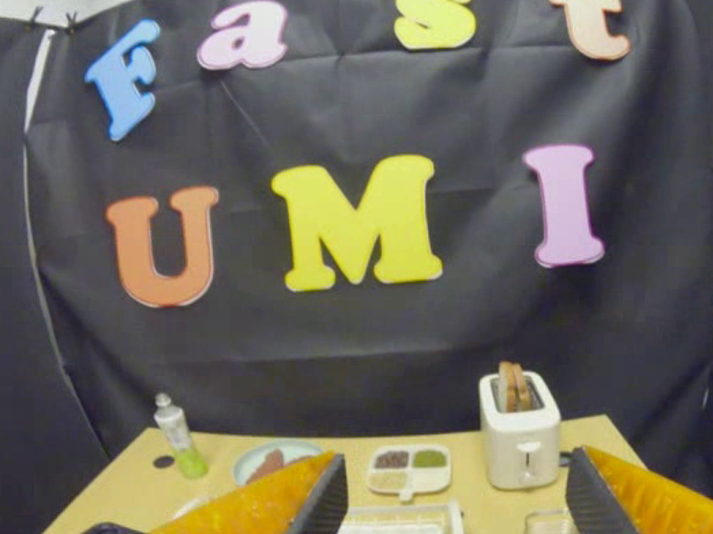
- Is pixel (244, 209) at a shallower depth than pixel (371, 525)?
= no
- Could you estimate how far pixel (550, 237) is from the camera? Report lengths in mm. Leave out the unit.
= 878
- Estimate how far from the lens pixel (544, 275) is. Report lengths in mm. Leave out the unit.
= 887
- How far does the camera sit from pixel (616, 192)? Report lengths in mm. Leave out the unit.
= 850
